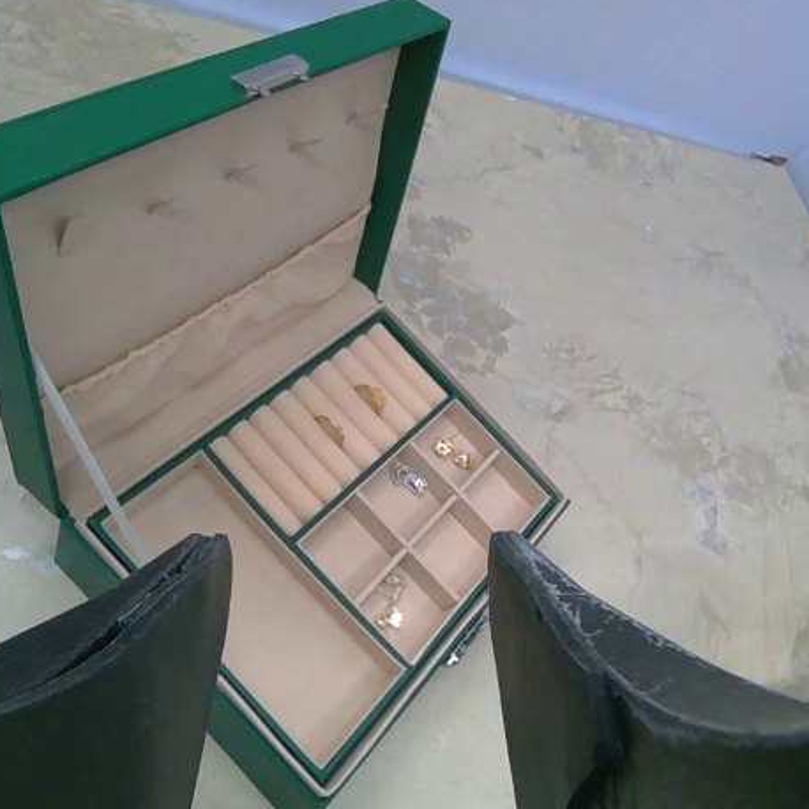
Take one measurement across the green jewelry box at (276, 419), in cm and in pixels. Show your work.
Physical size ≈ 28.8 cm
Endpoints: (183, 68), (366, 756)
Size in the image = sqrt((366 - 183)^2 + (756 - 68)^2) = 712 px
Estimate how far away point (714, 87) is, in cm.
82.4
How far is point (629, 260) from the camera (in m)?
0.697
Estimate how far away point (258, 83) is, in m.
0.260
